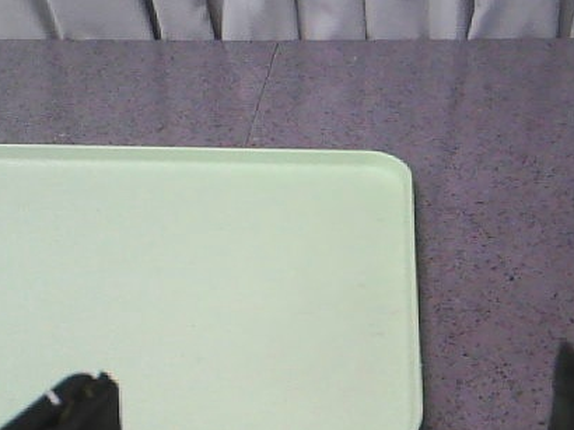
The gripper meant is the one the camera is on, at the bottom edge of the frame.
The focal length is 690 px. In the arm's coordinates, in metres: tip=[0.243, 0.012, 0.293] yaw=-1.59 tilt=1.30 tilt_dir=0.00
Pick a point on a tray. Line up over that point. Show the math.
Tray: pixel (238, 283)
Spot straight below the gripper: below the picture
Offset right in the picture ≈ -0.064 m
Offset up in the picture ≈ 0.239 m
Picture right, in the arm's axes = (cos(yaw), sin(yaw)) = (cos(-1.59), sin(-1.59)) = (-0.019, -1.000)
Picture up, in the arm's axes = (-sin(yaw), cos(yaw)) = (1.000, -0.019)
Move = offset right × picture right + offset up × picture up = -0.064 × (-0.019, -1.000) + 0.239 × (1.000, -0.019) = (0.240, 0.059) m
Goal = tip + move = (0.243, 0.012) + (0.240, 0.059) = (0.483, 0.071) m
Length of the move = √(0.240² + 0.059²) = 0.247 m
Lined up before moving (within 0.02 m)? 0.247 ≥ 0.02, so no
